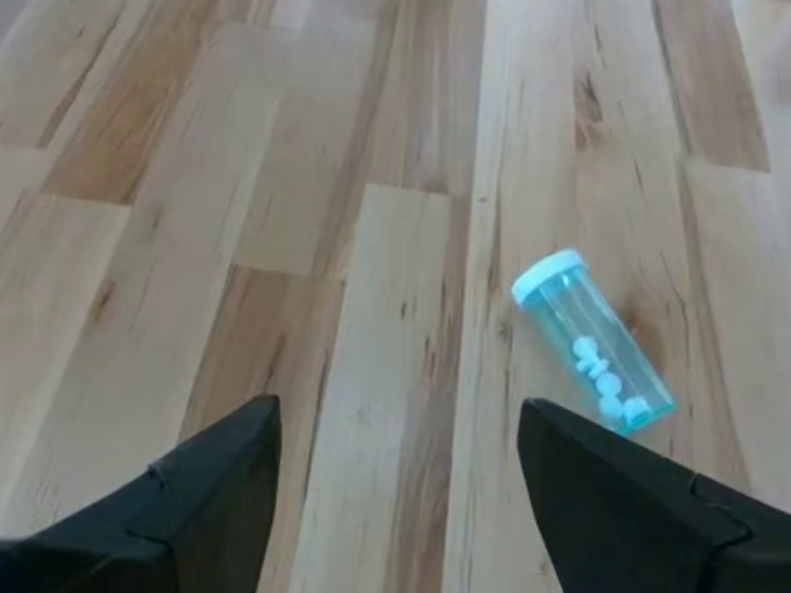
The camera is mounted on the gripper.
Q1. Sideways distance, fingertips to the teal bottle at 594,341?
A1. Right 7.0 cm.

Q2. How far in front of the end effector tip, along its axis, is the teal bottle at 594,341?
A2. 9.1 cm.

